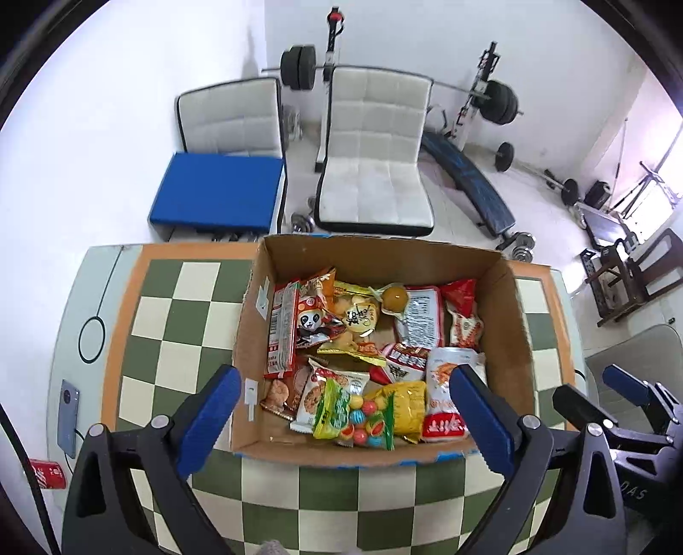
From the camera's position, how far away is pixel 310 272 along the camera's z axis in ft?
1.225

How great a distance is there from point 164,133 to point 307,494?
1051 mm

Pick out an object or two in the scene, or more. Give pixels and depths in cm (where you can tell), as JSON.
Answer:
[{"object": "snack packets", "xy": [367, 363], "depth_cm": 34.4}, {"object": "chair", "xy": [372, 171], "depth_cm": 98.3}, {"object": "window", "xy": [666, 171]}, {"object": "cardboard box", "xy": [376, 256], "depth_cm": 34.6}]

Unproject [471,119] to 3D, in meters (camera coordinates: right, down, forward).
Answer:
(0.873, -1.154, 1.368)

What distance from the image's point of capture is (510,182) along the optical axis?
1.753m

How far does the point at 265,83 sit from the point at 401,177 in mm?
632

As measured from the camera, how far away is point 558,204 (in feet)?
5.715

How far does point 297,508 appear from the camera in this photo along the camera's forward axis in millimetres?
248

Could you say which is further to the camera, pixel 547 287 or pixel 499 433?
pixel 547 287

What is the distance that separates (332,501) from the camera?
0.257 m

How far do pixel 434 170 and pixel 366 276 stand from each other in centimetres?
165.8

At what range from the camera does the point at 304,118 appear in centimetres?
170.7

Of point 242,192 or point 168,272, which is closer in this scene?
point 168,272

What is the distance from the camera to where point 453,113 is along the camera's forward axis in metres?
1.486

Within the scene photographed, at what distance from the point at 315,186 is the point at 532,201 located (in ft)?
5.774

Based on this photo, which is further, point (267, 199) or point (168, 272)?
point (267, 199)

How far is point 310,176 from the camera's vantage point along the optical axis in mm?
1531

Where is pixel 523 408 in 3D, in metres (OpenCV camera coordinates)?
(0.218, 0.146, 0.238)
